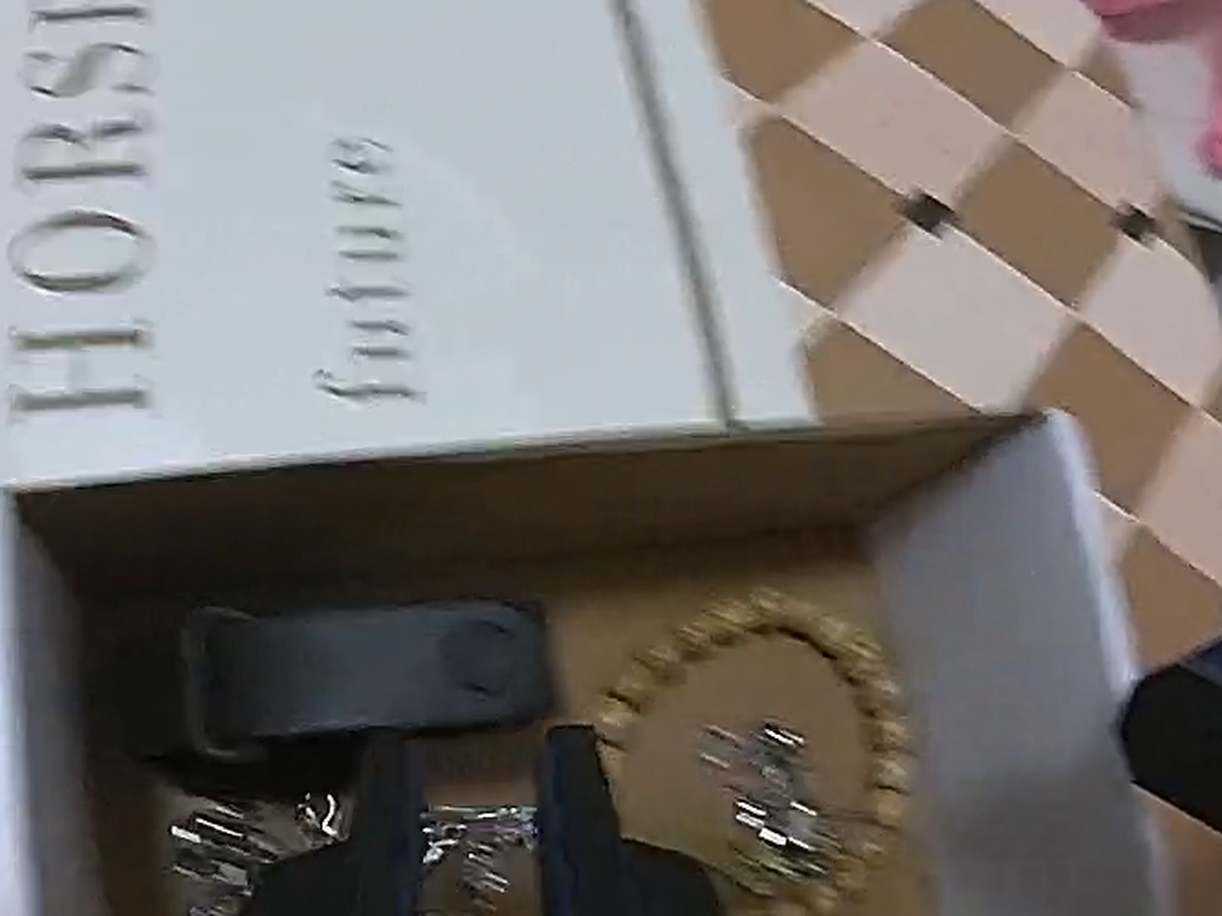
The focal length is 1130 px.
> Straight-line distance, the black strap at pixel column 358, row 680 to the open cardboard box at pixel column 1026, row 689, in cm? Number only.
12.4
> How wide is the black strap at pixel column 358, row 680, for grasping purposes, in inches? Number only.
0.7
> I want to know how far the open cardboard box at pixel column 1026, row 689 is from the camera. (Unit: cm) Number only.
18.9
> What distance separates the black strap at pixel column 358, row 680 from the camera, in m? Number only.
0.161
